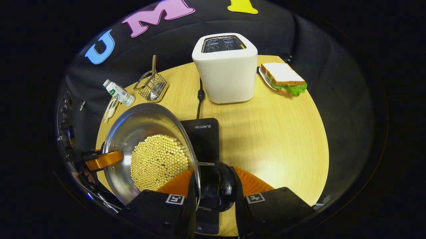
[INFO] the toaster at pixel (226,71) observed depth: 17.2 centimeters.
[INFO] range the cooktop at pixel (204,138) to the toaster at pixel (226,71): 15.0 centimeters.
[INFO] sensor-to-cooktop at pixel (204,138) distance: 20.1 centimeters.
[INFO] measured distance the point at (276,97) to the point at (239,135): 16.6 centimeters.
